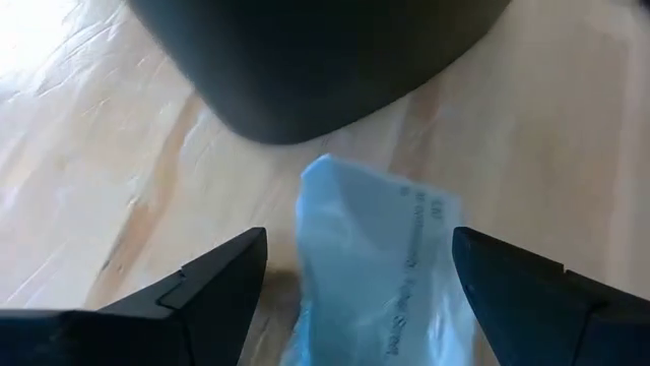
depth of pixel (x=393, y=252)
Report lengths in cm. 11.4 centimeters.
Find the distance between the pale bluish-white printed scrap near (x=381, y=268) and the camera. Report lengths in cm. Depth: 11.2 centimeters.
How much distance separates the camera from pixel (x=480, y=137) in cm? It's roughly 13.1 centimeters from the lens.
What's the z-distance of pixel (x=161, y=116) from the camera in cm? Estimated at 13.0 centimeters.
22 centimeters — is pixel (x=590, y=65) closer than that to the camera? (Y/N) Y
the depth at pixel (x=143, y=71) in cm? Somewhere near 13.5 centimeters.
